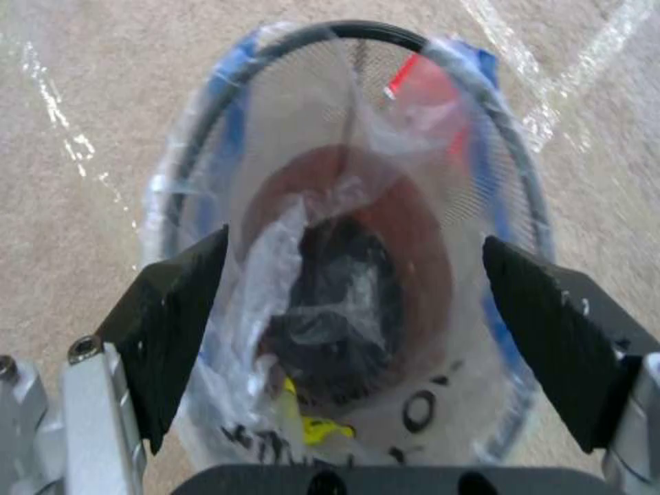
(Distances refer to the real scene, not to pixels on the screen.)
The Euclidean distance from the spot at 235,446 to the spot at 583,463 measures 46.5 centimeters.
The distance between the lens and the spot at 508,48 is 55.5 centimeters.
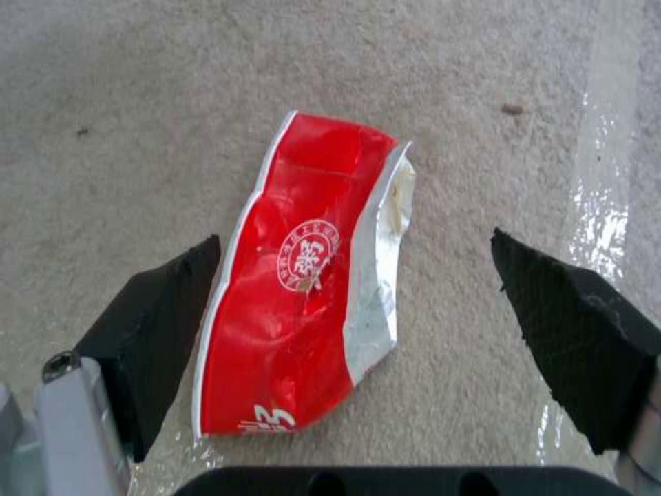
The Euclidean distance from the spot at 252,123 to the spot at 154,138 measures 6.9 centimeters.
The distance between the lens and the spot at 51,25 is 26.3 centimeters.
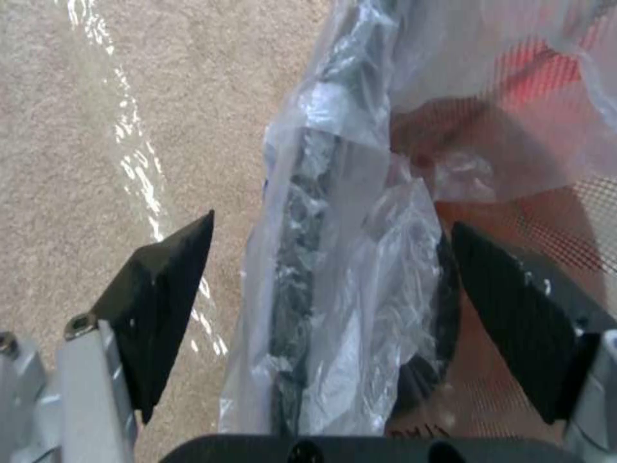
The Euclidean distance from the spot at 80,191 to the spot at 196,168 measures 10.6 centimeters.
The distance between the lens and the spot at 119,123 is 30.1 centimeters.
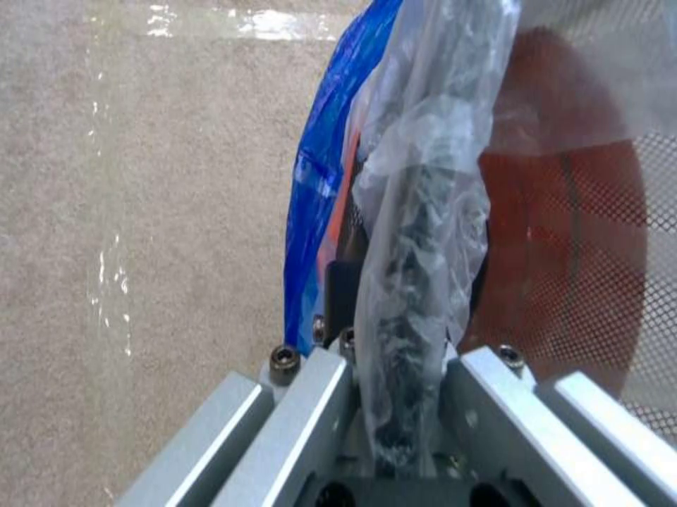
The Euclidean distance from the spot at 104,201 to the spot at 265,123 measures 22.3 centimeters.
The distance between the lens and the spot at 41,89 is 43.3 centimeters.
